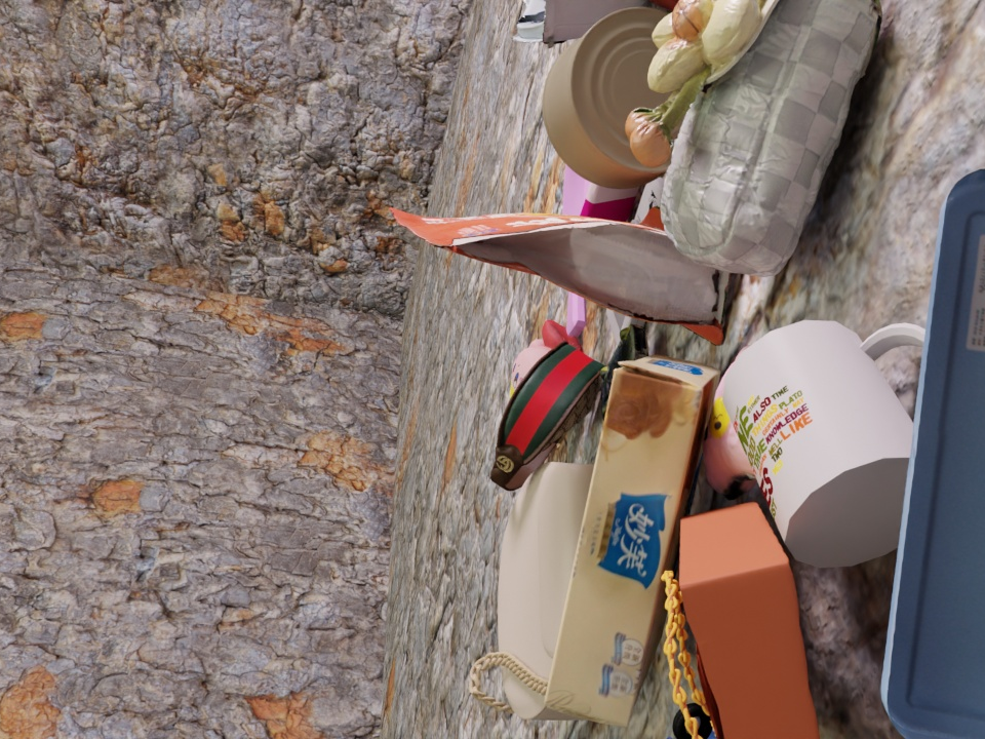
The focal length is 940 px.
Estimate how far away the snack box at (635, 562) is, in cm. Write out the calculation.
Edge pixels: (670, 358), (590, 721)
Physical size ~ 23.9 cm
Apparent size = sqrt((670 - 590)**2 + (721 - 358)**2) = 372 px
Depth = focal length * physical size / apparent size = 940 * 23.9 / 372 = 60.4 cm
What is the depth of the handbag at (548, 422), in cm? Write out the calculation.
Edge pixels: (597, 361), (491, 480)
Physical size ~ 15.0 cm
Apparent size = sqrt((597 - 491)**2 + (480 - 361)**2) = 159 px
Depth = focal length * physical size / apparent size = 940 * 15.0 / 159 = 88.7 cm
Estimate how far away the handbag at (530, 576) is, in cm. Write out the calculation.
Edge pixels: (545, 463), (529, 719)
Physical size ~ 22.0 cm
Apparent size = sqrt((545 - 529)**2 + (719 - 463)**2) = 256 px
Depth = focal length * physical size / apparent size = 940 * 22.0 / 256 = 80.8 cm
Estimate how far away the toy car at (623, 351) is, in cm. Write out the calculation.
Edge pixels: (636, 320), (599, 419)
Physical size ~ 9.0 cm
Apparent size = sqrt((636 - 599)**2 + (419 - 320)**2) = 106 px
Depth = focal length * physical size / apparent size = 940 * 9.0 / 106 = 79.8 cm
